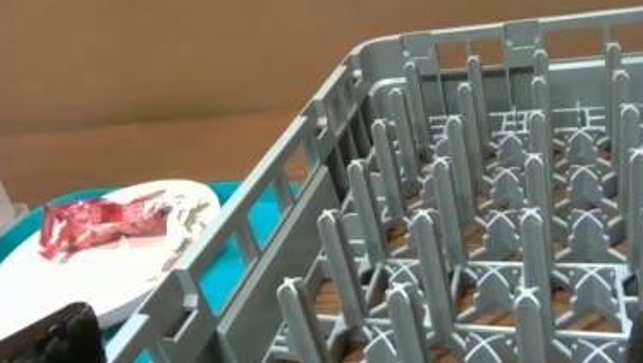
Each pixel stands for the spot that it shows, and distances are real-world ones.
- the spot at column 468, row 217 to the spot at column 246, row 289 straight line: 0.17 metres.
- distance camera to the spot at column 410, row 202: 0.45 metres.
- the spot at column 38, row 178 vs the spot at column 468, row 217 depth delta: 0.32 metres.
